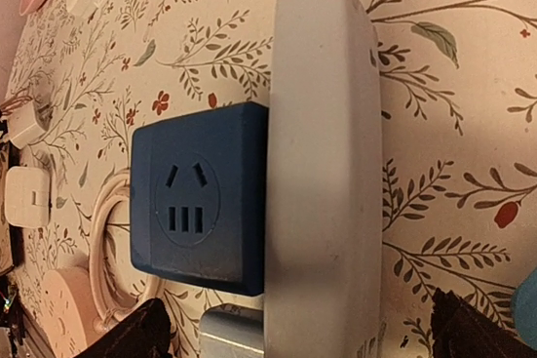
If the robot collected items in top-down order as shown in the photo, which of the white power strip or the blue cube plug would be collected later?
The blue cube plug
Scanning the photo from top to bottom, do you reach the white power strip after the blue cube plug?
No
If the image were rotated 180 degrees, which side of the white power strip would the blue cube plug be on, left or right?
Right
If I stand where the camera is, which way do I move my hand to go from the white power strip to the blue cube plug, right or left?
Left
